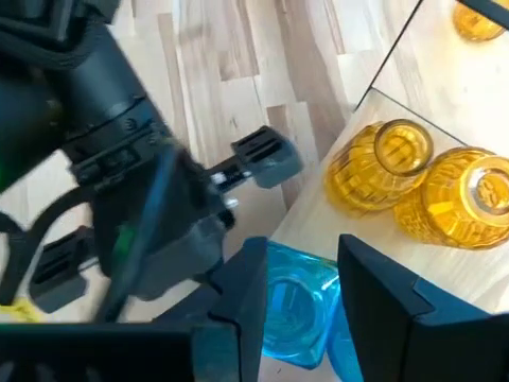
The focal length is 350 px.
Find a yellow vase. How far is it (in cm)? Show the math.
Pixel: (466, 210)
Edges: (434, 243), (506, 159)
Size in pixels = √((506 - 434)² + (243 - 159)²) = 111 px
Real size ≈ 7.4 cm
Distance from the camera = focal length × real size / size in pixels = 350 × 7.4 / 111 = 23.3 cm
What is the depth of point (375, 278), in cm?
7.5
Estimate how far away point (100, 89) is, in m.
0.16
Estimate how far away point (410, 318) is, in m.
0.06
